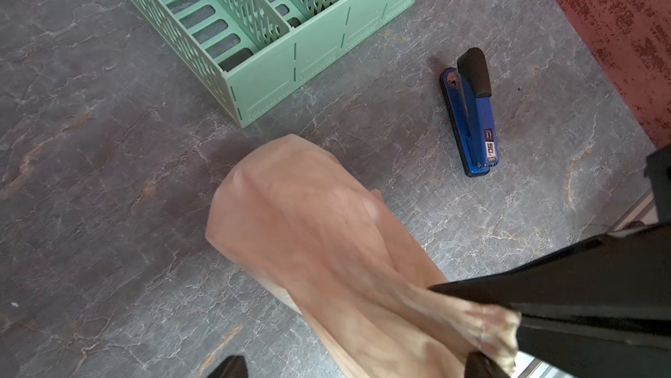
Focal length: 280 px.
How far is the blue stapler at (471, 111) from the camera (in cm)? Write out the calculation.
True size ≈ 5.6 cm
Edges: (450, 116), (492, 108)
Size in pixels = √((492 − 450)² + (116 − 108)²) = 43 px
Distance = focal length × true size / size in pixels = 280 × 5.6 / 43 = 36.5 cm
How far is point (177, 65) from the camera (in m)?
0.33
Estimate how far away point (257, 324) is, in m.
0.29
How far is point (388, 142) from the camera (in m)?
0.38
